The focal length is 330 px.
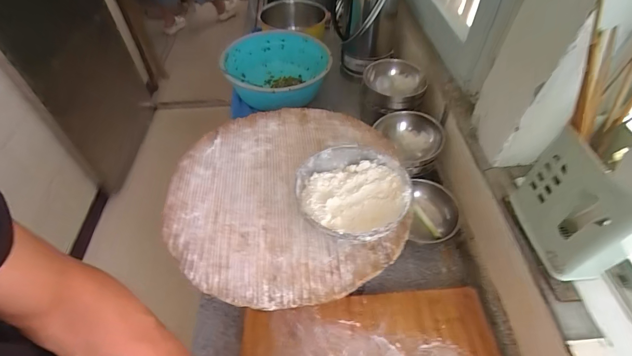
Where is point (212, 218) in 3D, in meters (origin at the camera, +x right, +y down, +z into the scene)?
(-0.173, 0.068, 0.554)

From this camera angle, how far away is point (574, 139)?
38.8 centimetres

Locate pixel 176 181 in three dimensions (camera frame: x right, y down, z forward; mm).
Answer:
(-252, 6, 600)

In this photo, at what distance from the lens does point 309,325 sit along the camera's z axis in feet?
1.745

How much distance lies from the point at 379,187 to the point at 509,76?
0.286 metres

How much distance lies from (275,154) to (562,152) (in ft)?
1.501

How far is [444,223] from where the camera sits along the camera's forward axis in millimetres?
593

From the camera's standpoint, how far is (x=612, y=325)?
399 millimetres

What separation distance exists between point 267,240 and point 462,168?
0.393 m

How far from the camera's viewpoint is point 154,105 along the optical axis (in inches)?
89.12

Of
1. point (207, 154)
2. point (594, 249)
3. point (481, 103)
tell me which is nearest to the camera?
point (594, 249)

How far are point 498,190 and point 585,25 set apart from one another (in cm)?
24.9

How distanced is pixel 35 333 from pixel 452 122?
68.1cm

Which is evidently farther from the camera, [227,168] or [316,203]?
[227,168]

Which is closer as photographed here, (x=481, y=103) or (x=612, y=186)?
(x=612, y=186)

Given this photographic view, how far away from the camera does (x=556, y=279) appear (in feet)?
1.416

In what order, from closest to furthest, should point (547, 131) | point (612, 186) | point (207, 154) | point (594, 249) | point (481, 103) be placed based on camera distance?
point (612, 186) < point (594, 249) < point (547, 131) < point (481, 103) < point (207, 154)

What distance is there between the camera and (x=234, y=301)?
1.519 feet

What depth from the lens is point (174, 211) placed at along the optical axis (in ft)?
1.852

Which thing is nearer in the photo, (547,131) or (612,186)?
(612,186)

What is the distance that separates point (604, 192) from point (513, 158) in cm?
19.7

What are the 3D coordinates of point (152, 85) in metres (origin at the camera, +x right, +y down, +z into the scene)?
(-1.188, -0.672, 2.398)

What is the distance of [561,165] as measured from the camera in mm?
408
